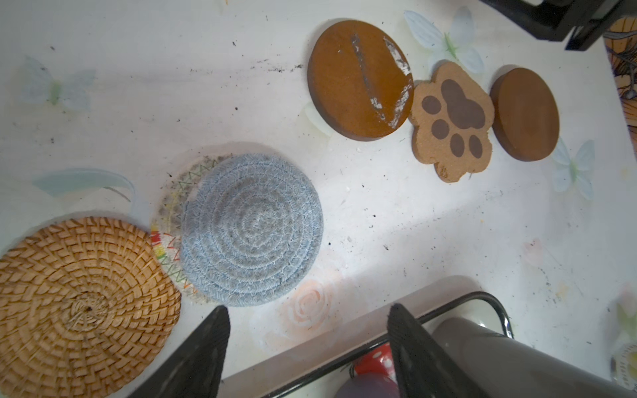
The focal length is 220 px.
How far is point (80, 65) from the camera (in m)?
0.160
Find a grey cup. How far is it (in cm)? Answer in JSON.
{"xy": [517, 358], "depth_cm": 16.8}
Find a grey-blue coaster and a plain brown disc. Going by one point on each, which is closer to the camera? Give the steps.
Grey-blue coaster: at (251, 229), depth ≈ 16.9 cm
Plain brown disc: at (524, 113), depth ≈ 27.5 cm
Comparison: 16.9 < 27.5
Answer: grey-blue coaster
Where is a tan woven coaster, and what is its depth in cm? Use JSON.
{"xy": [79, 303], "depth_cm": 14.4}
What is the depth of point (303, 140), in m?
0.202
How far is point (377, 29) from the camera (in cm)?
22.5
